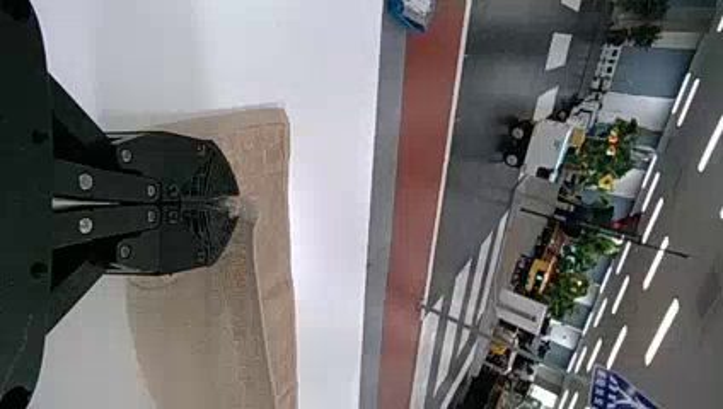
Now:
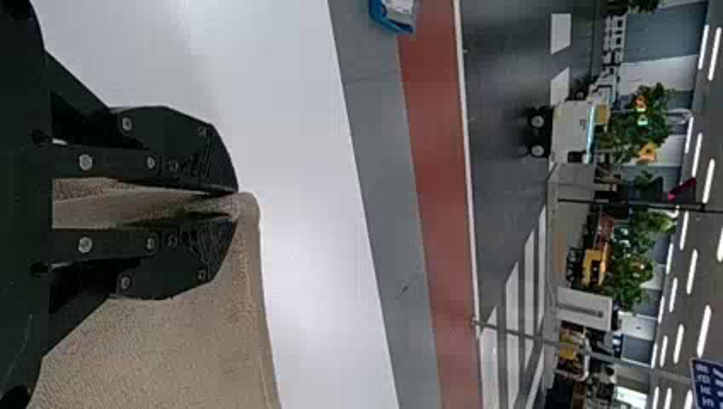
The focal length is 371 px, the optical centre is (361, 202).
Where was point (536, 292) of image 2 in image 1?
[482, 289]
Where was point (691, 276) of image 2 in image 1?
[619, 299]
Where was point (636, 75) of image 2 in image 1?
[617, 106]
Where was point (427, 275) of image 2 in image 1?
[389, 255]
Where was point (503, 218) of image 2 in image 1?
[467, 217]
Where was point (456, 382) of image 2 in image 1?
[394, 355]
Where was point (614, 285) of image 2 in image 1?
[553, 295]
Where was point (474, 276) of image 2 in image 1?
[430, 265]
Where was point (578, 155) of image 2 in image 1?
[546, 173]
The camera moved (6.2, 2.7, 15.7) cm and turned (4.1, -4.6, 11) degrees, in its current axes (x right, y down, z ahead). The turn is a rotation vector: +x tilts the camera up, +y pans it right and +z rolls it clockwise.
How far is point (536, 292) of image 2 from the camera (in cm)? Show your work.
Same point in image 1: (482, 289)
Lens distortion: small
Without the rotation = (482, 289) rotated by (-4.1, 4.6, -11) degrees = (536, 292)
Disparity in x = 536 - 536 = 0 px, too small to triangulate
Depth by eye ~ 592.1 cm
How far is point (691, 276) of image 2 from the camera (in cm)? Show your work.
Same point in image 1: (619, 299)
Lens distortion: small
Without the rotation = (619, 299) rotated by (-4.1, 4.6, -11) degrees = (689, 276)
Disparity in x = 689 - 691 = -2 px, too small to triangulate
Depth by eye ~ 881.3 cm
